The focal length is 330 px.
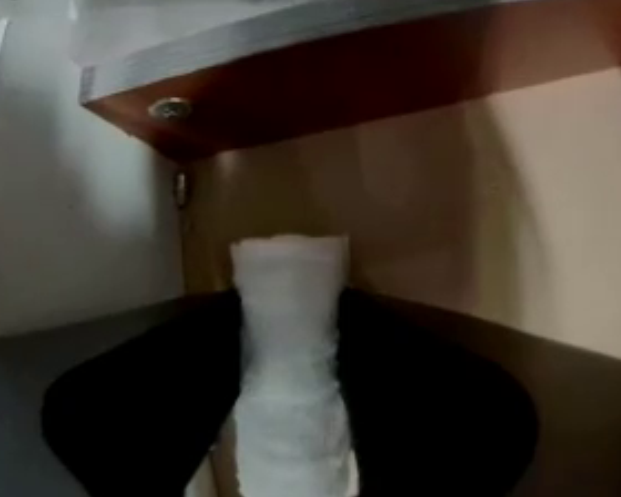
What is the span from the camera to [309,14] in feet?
0.19

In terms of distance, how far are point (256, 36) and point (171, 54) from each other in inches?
0.85

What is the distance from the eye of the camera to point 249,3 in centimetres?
65.0

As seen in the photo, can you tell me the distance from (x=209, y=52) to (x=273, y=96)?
2.4 centimetres

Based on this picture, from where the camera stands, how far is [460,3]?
0.177ft

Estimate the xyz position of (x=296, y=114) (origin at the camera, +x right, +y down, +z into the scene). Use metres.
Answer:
(-0.004, -0.040, 0.096)

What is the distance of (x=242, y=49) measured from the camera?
62 mm

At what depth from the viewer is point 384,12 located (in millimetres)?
56

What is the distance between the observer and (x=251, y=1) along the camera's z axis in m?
0.65

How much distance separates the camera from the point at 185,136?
0.328ft

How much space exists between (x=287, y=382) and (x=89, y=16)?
86.3cm

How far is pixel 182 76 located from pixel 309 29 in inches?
1.24

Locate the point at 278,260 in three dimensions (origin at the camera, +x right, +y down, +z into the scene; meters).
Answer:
(-0.010, 0.004, 0.107)

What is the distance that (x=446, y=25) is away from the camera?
0.06 metres

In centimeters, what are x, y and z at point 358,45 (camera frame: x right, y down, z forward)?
(1.1, -4.4, 6.4)

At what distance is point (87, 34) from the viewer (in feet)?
1.80

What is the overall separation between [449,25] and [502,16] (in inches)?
0.54
